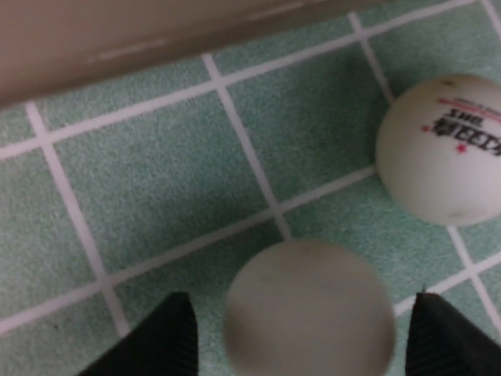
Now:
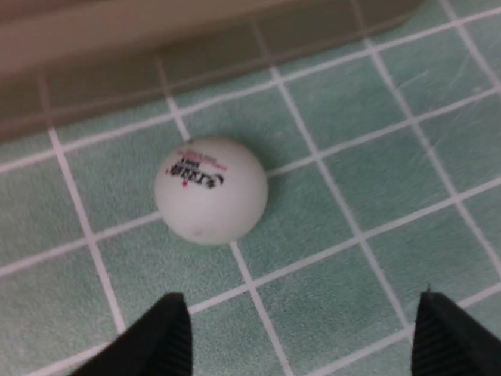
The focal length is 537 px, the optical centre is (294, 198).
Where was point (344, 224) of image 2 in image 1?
out of view
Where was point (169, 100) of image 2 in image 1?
[350, 14]
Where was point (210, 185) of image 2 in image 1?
[499, 151]
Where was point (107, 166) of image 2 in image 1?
[284, 106]
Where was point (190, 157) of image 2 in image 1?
[465, 108]
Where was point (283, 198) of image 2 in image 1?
hidden
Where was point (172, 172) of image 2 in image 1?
[437, 130]
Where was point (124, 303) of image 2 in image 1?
hidden
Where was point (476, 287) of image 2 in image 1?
out of view
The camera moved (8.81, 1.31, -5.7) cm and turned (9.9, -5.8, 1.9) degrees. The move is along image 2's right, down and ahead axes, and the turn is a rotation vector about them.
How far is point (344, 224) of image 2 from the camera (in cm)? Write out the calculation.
In image 1: out of view, so can't triangulate
Depth by eye ≈ 22.3 cm
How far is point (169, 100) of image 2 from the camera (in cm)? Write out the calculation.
In image 1: (350, 14)
Lens distortion: small
With the camera's turn undone = (350, 14) rotated by (-9.9, 5.8, -1.9) degrees = (398, 108)
Parallax in x = 398 - 169 = 229 px
Pixels from centre = 398 - 294 = 104 px
Depth = (focal length * move right - pixels from centre * move ahead) / parallax = (537 * 8.81 - 104 * (-5.7)) / 229 = (4730.97 - (-592.8)) / 229 = 5323.77 / 229 = 23.2 cm
